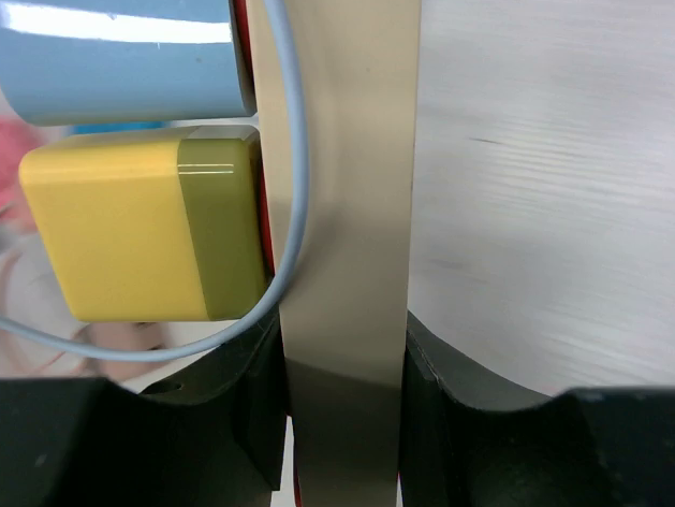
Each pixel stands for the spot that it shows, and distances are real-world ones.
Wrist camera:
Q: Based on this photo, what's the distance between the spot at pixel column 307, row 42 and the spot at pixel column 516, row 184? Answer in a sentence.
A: I get 141 millimetres.
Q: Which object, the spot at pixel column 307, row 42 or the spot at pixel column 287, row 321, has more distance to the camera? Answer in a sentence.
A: The farther one is the spot at pixel column 287, row 321.
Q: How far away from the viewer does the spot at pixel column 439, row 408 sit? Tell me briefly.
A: 68 millimetres or so.
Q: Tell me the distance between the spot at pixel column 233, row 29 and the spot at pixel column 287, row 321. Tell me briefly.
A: Close to 57 millimetres.
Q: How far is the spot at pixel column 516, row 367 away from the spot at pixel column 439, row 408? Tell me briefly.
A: Best guess: 140 millimetres.
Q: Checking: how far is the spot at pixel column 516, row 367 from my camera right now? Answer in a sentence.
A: The depth is 189 millimetres.
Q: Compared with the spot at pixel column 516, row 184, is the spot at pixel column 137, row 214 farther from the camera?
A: Nope
